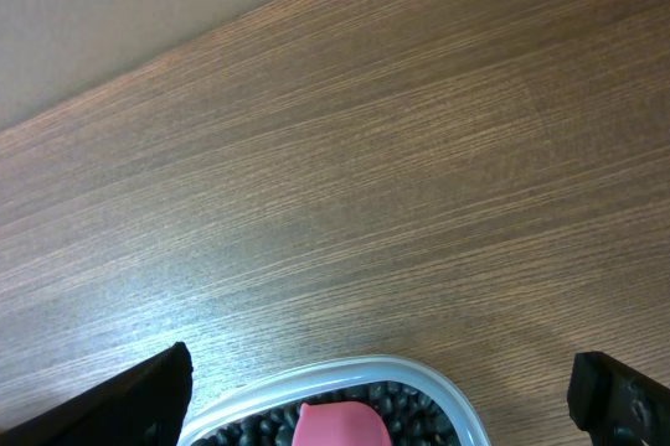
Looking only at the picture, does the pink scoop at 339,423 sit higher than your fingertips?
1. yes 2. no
2. no

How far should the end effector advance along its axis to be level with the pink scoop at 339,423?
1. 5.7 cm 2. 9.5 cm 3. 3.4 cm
1. 5.7 cm

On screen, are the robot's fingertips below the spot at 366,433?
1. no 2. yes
1. no

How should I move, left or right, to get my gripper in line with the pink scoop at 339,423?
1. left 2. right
1. left

